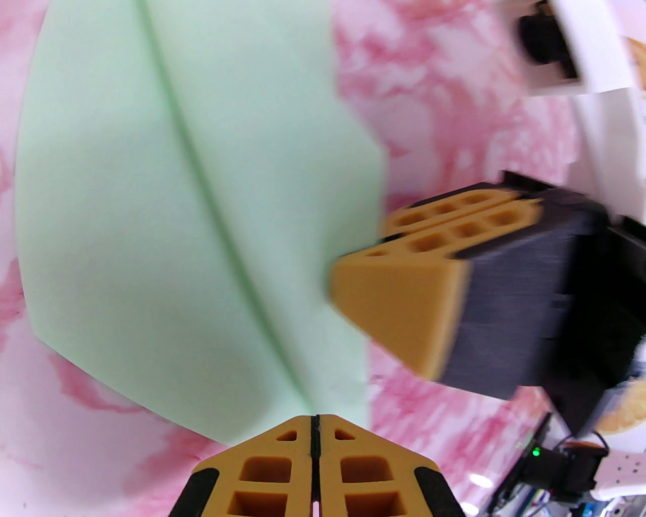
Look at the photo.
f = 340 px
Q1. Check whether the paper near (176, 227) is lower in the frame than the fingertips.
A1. no

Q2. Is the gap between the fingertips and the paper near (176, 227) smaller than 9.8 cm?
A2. yes

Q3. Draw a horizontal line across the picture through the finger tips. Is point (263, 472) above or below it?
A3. below

